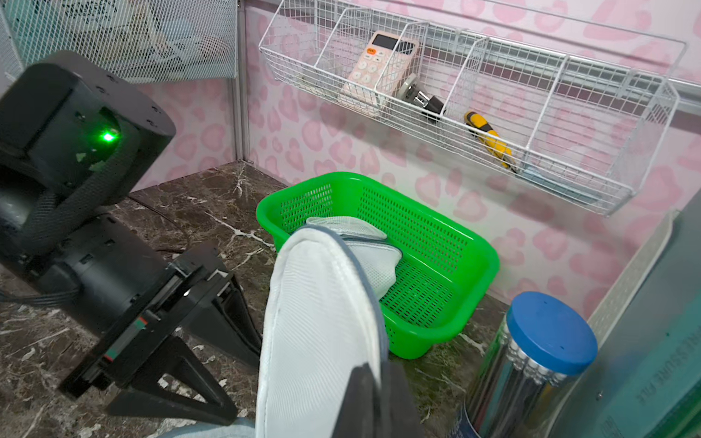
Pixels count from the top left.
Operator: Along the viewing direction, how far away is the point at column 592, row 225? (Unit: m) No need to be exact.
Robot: 0.48 m
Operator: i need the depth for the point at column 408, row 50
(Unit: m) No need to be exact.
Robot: 0.49 m
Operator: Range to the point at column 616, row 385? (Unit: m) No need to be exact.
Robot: 0.18 m
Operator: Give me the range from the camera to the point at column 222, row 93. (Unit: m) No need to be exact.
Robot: 0.81 m
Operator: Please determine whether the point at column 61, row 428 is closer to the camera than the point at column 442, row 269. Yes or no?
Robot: yes
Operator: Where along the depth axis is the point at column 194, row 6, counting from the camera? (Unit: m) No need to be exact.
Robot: 0.61 m
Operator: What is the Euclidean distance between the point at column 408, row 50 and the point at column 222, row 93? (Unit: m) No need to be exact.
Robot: 0.53 m
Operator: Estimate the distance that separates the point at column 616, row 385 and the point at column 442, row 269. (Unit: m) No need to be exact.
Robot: 0.40 m
